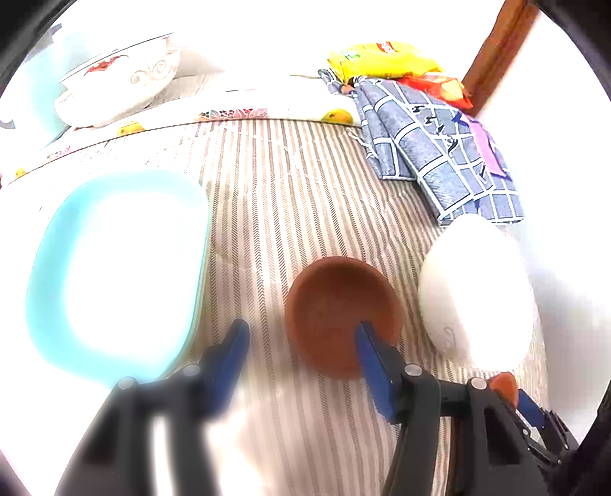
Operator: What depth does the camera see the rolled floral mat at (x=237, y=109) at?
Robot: 204 mm.
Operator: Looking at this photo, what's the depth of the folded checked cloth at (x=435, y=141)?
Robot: 174 mm.
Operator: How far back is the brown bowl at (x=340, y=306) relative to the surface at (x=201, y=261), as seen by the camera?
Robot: 30 mm.
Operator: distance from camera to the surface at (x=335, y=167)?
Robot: 216 mm.
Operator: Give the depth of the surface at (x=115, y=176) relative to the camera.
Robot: 124 mm.
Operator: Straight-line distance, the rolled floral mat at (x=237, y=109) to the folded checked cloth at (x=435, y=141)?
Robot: 204 mm.
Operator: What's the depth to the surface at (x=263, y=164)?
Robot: 200 mm.
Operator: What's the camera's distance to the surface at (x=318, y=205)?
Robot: 190 mm.
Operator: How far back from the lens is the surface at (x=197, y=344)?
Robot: 130 mm.
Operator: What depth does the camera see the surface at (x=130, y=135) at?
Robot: 189 mm.
